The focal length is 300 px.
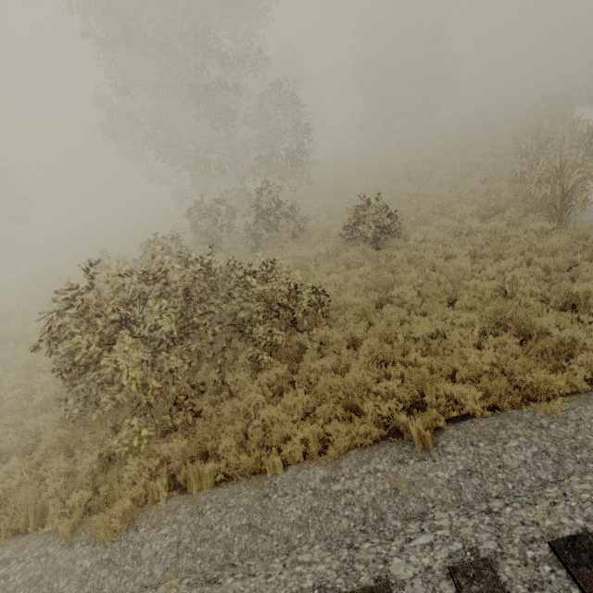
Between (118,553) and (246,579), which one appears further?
(118,553)

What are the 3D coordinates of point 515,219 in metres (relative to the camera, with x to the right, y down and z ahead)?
(7.81, -2.76, 10.56)

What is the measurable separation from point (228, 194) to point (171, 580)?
2100 centimetres

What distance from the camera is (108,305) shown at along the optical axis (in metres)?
5.29

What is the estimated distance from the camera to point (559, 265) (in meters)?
7.69

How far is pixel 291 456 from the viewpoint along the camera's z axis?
4.96m

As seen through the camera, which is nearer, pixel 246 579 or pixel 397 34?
pixel 246 579

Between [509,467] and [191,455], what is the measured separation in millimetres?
5193

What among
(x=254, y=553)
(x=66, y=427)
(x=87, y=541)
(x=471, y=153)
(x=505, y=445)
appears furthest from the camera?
(x=471, y=153)

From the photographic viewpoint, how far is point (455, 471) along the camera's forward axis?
393 cm

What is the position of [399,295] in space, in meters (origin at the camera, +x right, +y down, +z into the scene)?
(2.80, -0.04, 8.05)

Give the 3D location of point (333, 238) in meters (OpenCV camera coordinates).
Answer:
(1.55, -2.45, 12.55)

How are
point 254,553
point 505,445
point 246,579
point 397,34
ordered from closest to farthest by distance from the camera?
1. point 246,579
2. point 254,553
3. point 505,445
4. point 397,34

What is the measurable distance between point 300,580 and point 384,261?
330 inches

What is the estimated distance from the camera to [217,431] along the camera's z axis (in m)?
5.76

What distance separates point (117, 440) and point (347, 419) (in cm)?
454

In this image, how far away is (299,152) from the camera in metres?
20.6

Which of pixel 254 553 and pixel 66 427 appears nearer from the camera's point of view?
pixel 254 553

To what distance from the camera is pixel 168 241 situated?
1273 cm

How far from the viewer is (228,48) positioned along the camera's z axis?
19.7 m

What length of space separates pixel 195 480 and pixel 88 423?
344 centimetres

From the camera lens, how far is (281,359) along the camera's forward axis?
23.4 feet
